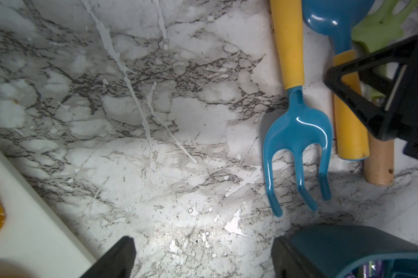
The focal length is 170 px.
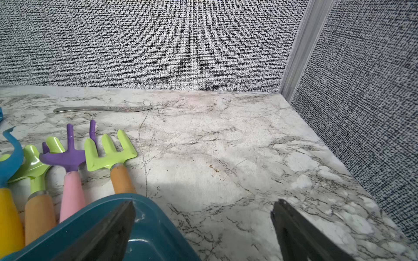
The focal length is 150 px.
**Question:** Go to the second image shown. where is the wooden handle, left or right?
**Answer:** Left.

